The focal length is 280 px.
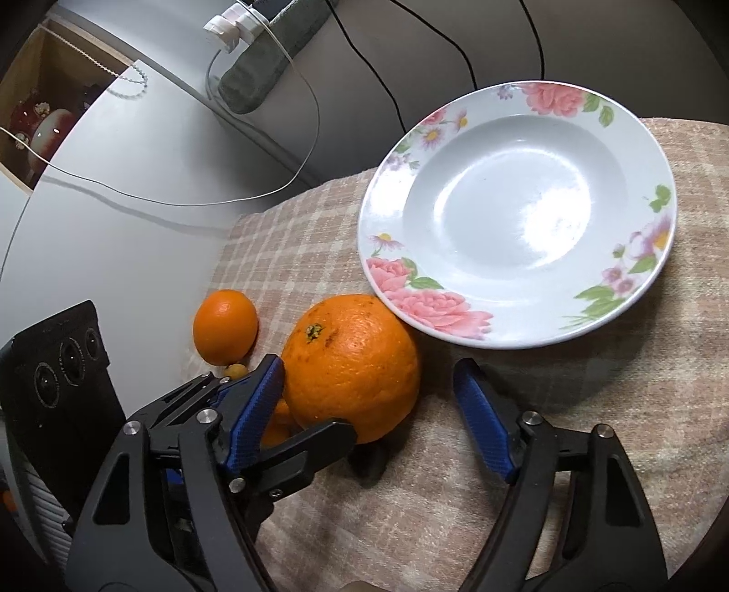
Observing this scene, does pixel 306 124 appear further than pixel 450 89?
Yes

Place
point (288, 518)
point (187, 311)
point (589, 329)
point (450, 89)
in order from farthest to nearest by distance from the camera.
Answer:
1. point (187, 311)
2. point (450, 89)
3. point (288, 518)
4. point (589, 329)

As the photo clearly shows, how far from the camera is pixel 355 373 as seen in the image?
0.336ft

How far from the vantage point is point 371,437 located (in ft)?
0.358

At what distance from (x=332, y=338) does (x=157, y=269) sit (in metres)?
0.401

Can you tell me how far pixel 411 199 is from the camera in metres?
0.171

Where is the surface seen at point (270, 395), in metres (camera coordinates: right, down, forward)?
(-0.038, 0.043, 0.101)

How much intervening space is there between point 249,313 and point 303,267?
6.6cm

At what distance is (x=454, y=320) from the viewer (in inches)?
4.17

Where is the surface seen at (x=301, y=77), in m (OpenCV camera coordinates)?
(-0.089, -0.291, 0.300)

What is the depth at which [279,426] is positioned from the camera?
0.165m

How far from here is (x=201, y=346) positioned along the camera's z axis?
0.223 metres

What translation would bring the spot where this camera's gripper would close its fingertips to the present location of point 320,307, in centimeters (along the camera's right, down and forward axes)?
(-2.3, -2.8, 0.2)

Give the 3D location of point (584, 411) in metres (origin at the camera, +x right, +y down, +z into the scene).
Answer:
(0.088, 0.050, 0.080)

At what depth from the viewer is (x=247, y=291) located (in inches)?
12.17

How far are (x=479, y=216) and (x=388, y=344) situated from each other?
0.302ft

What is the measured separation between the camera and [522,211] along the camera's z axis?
0.130 m

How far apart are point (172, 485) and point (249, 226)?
387 millimetres

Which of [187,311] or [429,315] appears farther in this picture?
[187,311]

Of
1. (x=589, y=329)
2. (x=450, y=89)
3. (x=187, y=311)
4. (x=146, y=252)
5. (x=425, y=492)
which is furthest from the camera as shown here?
(x=187, y=311)

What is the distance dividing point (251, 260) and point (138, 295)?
210 mm

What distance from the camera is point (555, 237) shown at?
0.371 feet

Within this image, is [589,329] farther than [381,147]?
No

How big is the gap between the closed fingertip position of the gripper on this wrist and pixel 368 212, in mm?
91

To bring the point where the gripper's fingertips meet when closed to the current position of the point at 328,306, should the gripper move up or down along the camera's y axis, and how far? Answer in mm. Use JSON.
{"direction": "up", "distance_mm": 28}

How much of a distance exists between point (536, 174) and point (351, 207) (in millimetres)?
157

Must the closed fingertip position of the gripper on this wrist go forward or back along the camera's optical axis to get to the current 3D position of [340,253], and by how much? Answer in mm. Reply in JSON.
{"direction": "forward", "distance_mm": 95}
